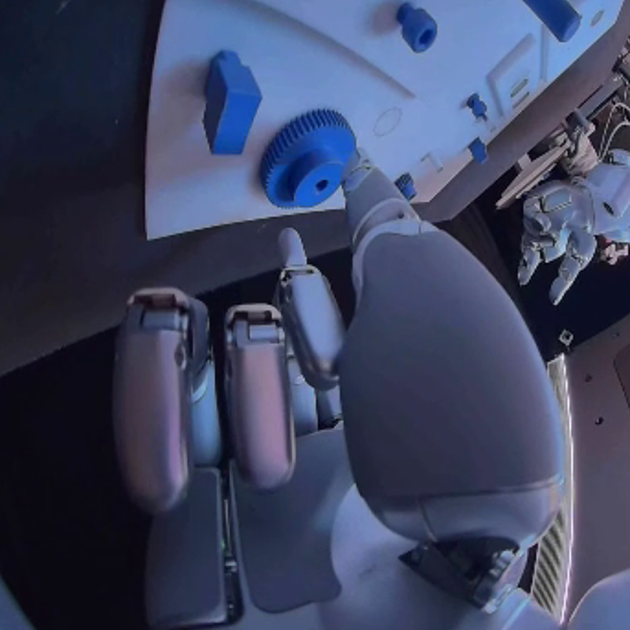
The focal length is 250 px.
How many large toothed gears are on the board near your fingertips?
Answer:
Just one.
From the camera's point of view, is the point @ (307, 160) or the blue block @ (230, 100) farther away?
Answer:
point @ (307, 160)
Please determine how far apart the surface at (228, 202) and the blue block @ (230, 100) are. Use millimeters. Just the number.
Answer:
94
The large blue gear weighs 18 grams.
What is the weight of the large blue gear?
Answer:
The large blue gear weighs 18 grams.
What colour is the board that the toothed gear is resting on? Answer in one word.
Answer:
White
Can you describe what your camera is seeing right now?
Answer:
My robotic hand is next to a white board holding several blue parts, including a toothed gear, with another robotic hand off to the right.
